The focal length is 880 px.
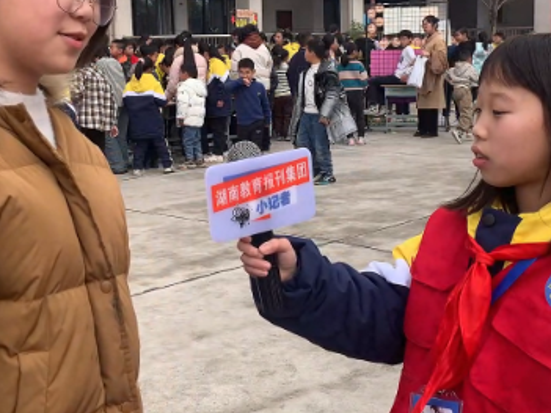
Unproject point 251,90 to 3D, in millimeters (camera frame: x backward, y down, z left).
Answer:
(-10619, -1407, 285)

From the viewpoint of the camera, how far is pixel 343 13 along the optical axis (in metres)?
25.3

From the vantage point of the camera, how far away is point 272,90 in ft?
42.7

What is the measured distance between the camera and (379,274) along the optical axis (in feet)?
6.00

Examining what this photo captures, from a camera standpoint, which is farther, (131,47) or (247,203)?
(131,47)

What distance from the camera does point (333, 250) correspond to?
20.2 ft

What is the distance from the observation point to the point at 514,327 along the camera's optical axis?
59.4 inches

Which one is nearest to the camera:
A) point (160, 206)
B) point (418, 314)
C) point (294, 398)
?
point (418, 314)

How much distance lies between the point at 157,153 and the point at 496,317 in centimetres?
925

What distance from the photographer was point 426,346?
1.68 metres

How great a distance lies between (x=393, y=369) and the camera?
402 cm

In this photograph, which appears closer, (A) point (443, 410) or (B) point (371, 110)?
(A) point (443, 410)

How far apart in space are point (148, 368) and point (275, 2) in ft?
78.0

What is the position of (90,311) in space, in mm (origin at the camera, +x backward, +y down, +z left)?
(-1457, 173, 304)

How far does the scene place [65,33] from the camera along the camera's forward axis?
4.84ft

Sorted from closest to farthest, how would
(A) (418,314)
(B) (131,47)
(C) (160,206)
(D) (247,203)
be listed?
(D) (247,203) < (A) (418,314) < (C) (160,206) < (B) (131,47)

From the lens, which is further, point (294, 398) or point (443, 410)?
point (294, 398)

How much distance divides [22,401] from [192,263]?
183 inches

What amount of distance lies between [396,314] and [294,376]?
7.53 feet

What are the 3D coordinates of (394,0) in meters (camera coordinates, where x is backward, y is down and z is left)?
(-28.52, -6.72, -3.90)

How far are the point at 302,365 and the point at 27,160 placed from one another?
9.53 feet

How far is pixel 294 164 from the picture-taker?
58.8 inches

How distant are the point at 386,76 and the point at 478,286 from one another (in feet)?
42.5
